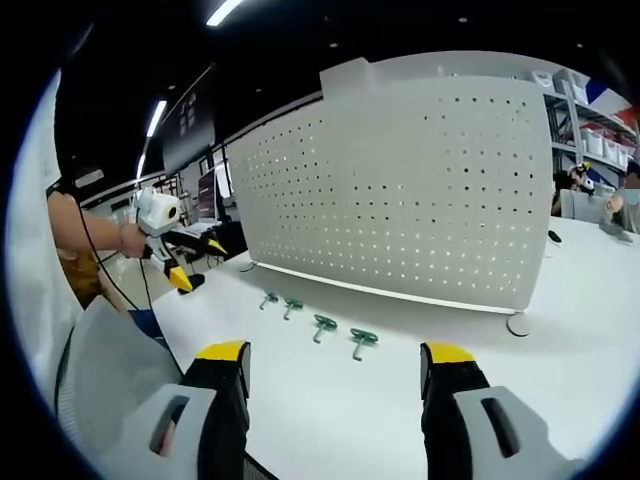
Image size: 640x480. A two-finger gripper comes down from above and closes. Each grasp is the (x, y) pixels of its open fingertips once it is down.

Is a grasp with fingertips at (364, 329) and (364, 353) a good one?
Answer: Yes

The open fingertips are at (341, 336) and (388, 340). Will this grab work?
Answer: Yes

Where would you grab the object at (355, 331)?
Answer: [[358, 325], [366, 358]]

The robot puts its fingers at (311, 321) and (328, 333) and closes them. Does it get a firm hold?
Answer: No

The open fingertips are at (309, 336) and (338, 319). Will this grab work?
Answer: Yes

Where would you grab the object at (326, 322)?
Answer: [[309, 329], [334, 317]]

